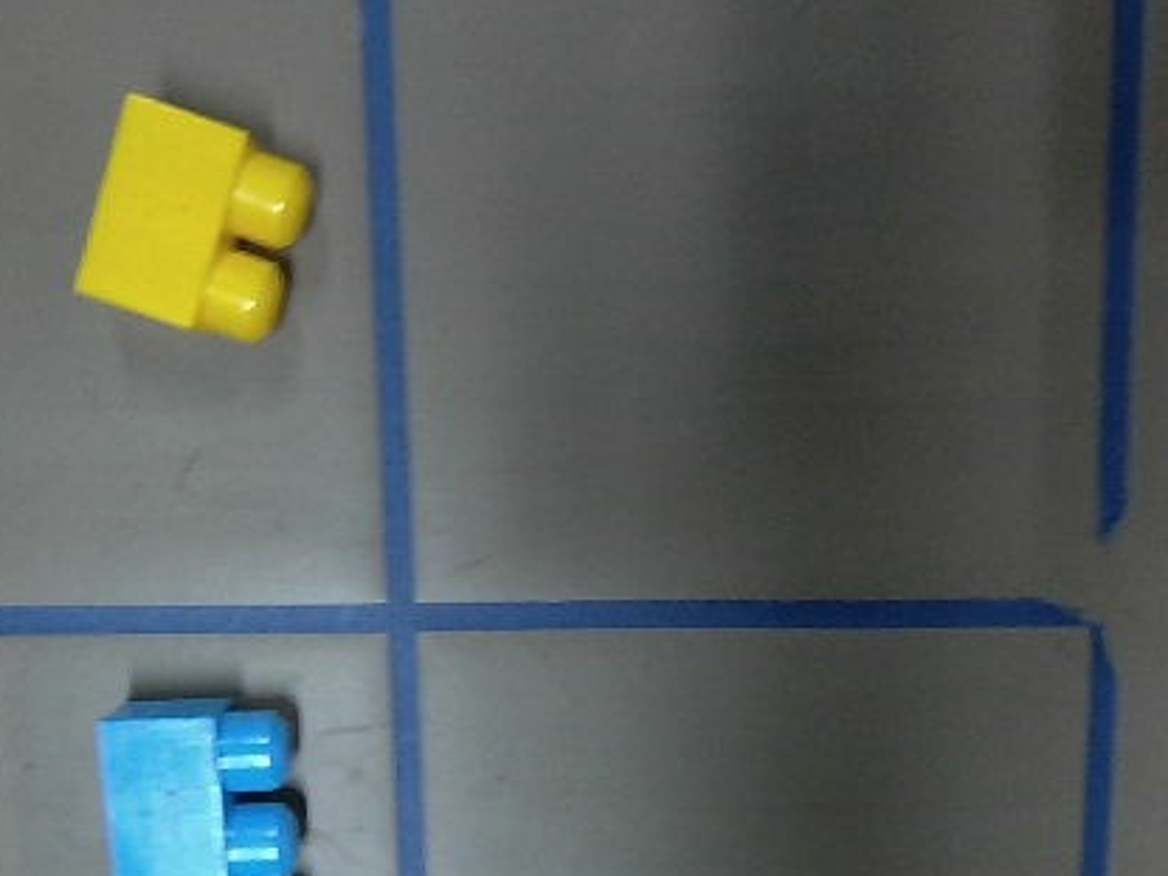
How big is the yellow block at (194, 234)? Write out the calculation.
Actual size ≈ 6.0 cm
Edge pixels: (169, 321), (226, 126)
Size in pixels = sqrt((226 - 169)^2 + (321 - 126)^2) = 203 px
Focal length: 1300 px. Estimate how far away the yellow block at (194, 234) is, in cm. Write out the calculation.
Depth = focal length * actual size / size in pixels = 1300 * 6.0 / 203 = 38.4 cm
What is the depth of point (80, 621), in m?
0.45
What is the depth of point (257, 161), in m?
0.40
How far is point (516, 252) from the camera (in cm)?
42.7
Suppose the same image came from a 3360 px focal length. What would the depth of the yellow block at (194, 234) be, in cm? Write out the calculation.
Depth = focal length * actual size / size in pixels = 3360 * 6.0 / 203 = 99.3 cm
